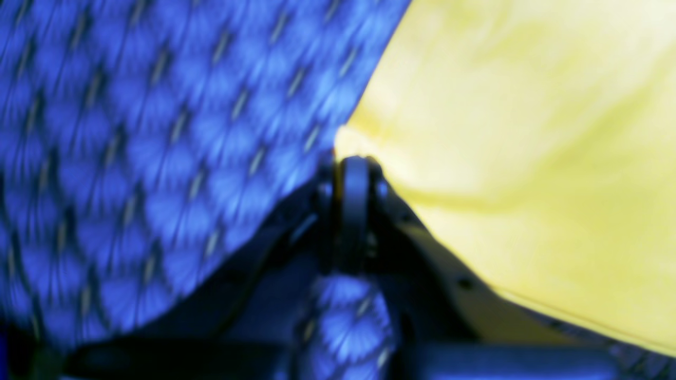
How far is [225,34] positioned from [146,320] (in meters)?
0.14

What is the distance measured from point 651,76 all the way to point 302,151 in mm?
194

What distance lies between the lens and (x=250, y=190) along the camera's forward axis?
13.7 cm

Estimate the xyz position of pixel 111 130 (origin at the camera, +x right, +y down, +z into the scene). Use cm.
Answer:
(-10.6, -2.8, 13.0)

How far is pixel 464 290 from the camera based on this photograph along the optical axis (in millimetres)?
60

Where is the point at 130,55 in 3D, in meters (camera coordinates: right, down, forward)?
(-0.098, -0.064, 0.131)

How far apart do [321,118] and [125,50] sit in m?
0.10

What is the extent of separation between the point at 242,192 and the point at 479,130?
0.12 metres

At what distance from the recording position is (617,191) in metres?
0.15

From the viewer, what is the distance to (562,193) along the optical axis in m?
0.15

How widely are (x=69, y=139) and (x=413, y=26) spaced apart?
17.1 centimetres

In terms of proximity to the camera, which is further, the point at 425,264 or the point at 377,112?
the point at 377,112

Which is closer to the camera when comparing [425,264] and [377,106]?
[425,264]

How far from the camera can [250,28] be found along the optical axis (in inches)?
5.43

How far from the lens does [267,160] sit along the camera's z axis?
0.14m

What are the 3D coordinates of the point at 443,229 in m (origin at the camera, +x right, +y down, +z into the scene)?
(0.050, 0.018, 0.143)

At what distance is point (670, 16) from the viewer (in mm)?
155

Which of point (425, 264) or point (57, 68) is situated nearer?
point (425, 264)

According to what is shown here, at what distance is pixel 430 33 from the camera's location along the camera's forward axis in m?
0.15

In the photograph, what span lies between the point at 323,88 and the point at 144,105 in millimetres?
83

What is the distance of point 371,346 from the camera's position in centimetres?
14.1
